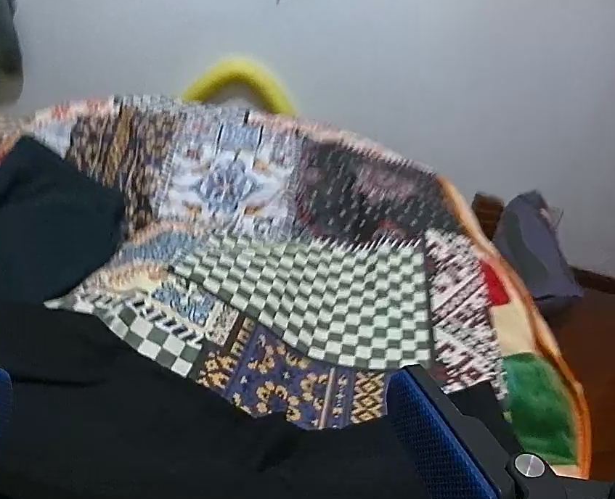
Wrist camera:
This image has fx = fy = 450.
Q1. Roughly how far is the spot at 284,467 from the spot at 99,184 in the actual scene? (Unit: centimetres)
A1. 43.5 centimetres.

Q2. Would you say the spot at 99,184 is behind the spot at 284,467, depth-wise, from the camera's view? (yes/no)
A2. Yes.

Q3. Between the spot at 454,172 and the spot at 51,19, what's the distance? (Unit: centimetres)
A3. 153.1 centimetres.

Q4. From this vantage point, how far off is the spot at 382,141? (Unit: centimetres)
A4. 148.3 centimetres.

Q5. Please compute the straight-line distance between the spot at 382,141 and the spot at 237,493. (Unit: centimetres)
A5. 139.6 centimetres.

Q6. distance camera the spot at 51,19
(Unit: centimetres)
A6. 125.2 centimetres.

